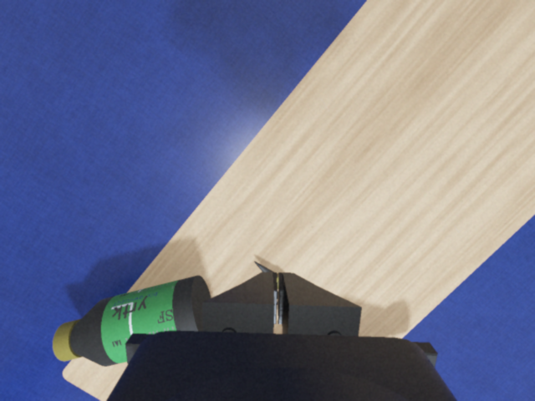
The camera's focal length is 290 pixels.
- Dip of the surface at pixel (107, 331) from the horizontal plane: 30°
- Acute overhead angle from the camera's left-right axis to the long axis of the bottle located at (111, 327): 14°
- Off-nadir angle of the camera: 13°
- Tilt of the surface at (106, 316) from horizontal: 54°
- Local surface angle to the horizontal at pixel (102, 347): 8°
